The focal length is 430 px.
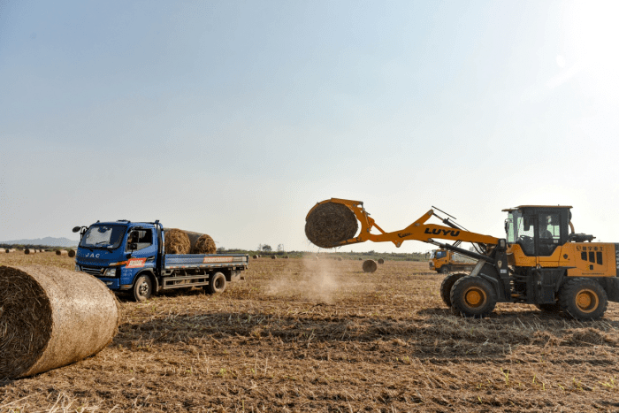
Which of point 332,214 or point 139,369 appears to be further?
point 332,214

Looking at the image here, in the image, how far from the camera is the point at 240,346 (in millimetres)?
8172

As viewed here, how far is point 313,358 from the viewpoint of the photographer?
24.1ft

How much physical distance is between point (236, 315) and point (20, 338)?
5460 millimetres

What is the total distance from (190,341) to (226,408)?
3482 millimetres

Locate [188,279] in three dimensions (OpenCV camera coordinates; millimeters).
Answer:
(-4454, 2708, 15734)

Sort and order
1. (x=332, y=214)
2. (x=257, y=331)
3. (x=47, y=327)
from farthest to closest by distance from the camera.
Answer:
(x=332, y=214), (x=257, y=331), (x=47, y=327)

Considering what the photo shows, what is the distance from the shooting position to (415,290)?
18.2 m

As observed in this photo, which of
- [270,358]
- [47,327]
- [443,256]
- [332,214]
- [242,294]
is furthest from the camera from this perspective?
[443,256]

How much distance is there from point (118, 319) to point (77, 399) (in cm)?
239

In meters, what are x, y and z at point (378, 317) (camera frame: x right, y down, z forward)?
(1.84, 2.93, 11.29)

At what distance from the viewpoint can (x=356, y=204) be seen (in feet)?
40.3

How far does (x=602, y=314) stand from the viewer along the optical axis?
11469mm

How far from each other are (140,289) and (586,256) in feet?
43.8

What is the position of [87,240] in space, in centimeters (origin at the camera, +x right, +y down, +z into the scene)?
(-703, 109, 1348)

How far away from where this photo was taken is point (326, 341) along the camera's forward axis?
8.46 metres

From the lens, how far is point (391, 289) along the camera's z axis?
18.5 metres

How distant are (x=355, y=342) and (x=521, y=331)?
3979 millimetres

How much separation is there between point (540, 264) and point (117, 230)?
41.8 feet

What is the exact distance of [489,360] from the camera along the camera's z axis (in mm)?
7344

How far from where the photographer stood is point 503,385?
6.00m

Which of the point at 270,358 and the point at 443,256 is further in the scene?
the point at 443,256
